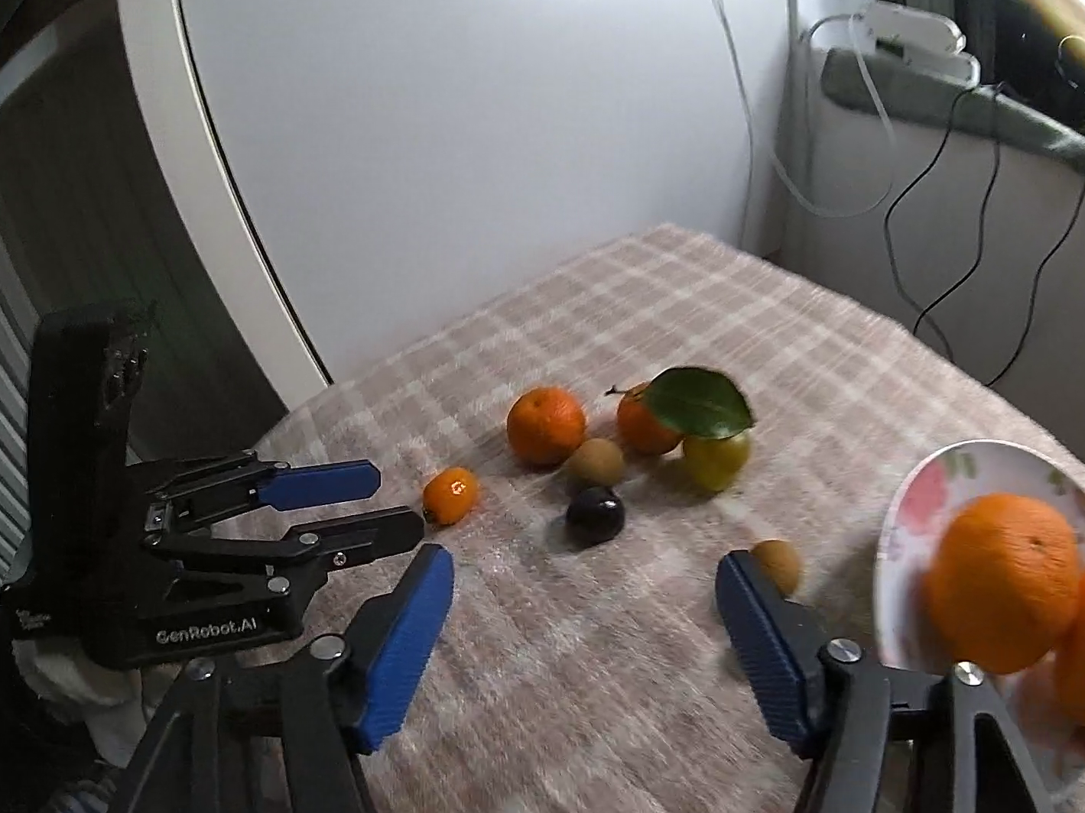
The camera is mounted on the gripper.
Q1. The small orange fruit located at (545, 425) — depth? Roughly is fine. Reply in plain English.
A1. 225mm from the camera.

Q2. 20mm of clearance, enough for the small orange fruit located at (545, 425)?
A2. no

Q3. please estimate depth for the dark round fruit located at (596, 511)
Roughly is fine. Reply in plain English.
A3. The depth is 200mm.

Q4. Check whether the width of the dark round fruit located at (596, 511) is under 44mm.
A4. yes

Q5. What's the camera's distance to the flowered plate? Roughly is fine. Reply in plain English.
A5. Estimated at 170mm.

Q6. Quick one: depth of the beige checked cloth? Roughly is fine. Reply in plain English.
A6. 138mm from the camera.

